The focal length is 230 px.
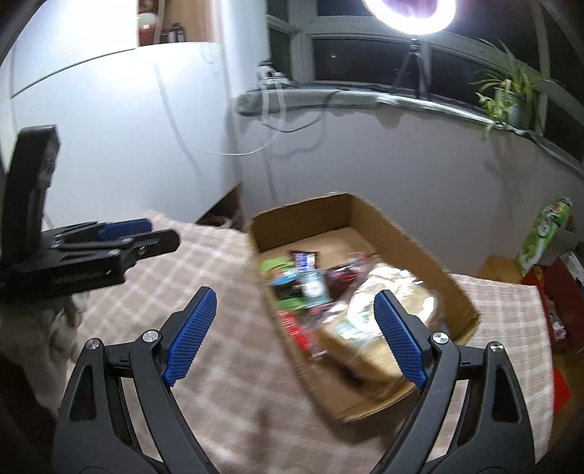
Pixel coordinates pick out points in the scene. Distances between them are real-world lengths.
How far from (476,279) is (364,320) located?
225mm

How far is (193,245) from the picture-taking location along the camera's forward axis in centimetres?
34.7

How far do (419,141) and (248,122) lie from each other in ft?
1.696

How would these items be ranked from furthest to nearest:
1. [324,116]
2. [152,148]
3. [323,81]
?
[323,81] > [324,116] > [152,148]

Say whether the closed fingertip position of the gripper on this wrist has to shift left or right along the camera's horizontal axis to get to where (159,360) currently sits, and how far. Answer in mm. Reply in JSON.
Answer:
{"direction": "left", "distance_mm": 48}

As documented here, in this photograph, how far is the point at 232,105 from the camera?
2.072 feet

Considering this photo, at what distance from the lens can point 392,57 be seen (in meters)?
0.889

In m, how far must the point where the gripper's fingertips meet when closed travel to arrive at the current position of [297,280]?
0.120

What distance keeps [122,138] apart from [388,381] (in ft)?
1.876

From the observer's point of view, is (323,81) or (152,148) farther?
(323,81)

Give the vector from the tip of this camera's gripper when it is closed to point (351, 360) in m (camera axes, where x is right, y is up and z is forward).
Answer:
(0.044, -0.064, 0.020)

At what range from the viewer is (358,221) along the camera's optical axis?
0.329 metres

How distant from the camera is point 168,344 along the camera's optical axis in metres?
0.066

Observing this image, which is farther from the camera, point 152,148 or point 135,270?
point 152,148

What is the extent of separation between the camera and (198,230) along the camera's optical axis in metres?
0.374

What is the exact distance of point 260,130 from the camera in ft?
2.170

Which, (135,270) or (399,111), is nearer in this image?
(135,270)

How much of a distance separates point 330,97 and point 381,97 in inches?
5.31

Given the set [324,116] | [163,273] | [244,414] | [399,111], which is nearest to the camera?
[244,414]

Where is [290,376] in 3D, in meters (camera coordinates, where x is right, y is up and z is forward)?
(-0.002, -0.143, 0.188)

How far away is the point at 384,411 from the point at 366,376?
0.060 metres

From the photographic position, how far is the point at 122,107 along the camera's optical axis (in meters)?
0.314

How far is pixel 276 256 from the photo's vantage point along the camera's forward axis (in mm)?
315

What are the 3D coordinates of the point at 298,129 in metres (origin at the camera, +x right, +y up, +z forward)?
(0.016, 0.295, 0.616)

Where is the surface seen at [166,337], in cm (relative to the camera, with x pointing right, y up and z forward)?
(-4.9, -4.1, 6.9)

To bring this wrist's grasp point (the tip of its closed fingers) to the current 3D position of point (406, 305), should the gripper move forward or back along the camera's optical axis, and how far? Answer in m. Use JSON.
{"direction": "forward", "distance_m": 0.045}

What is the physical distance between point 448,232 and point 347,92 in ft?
1.723
